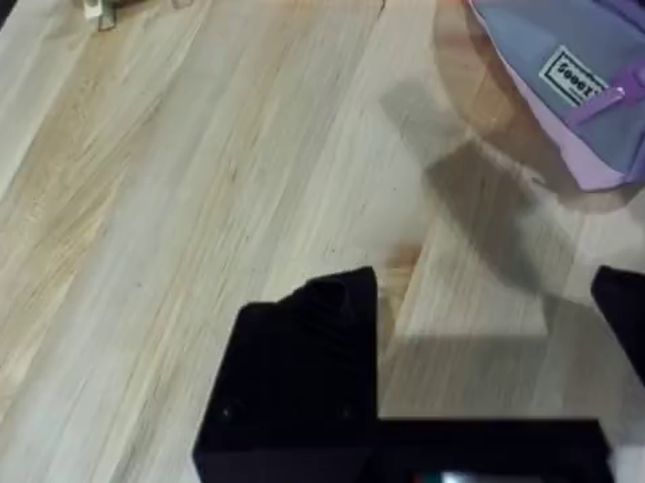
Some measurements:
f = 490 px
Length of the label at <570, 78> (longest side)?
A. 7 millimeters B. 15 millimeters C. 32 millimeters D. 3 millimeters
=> C
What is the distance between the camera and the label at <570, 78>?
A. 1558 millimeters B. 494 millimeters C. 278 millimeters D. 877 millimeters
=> C
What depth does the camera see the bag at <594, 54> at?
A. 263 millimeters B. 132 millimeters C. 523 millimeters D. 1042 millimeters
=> A
